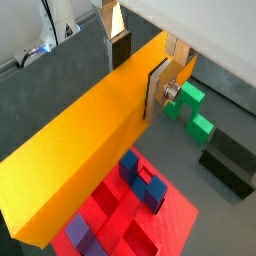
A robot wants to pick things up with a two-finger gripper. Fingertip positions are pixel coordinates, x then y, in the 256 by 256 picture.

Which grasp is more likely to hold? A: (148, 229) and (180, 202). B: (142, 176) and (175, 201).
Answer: B

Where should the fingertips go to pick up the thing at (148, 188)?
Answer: [[144, 184], [166, 207]]

